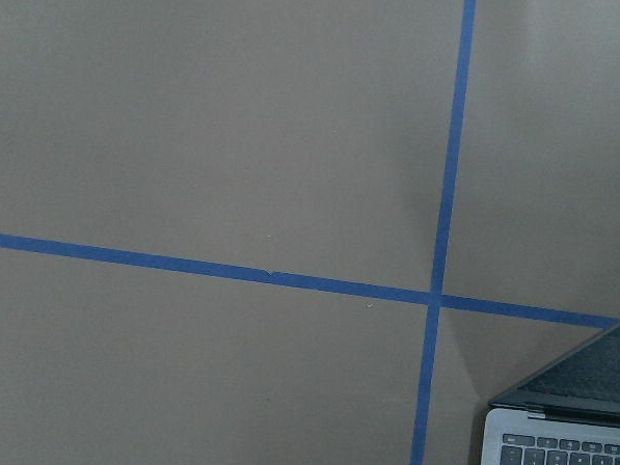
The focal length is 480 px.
What depth would a depth sensor at the camera report for the surface at <106, 436>? Answer: The camera is 0.355 meters from the surface at <106, 436>.
How far away from the viewer does the surface at <542, 187> sit? Answer: Its depth is about 0.399 meters.
I want to know how far the surface at <526, 351> is from the camera. Answer: Maybe 0.392 meters.
What's the depth to the surface at <39, 57>? Answer: Somewhere near 0.361 meters.
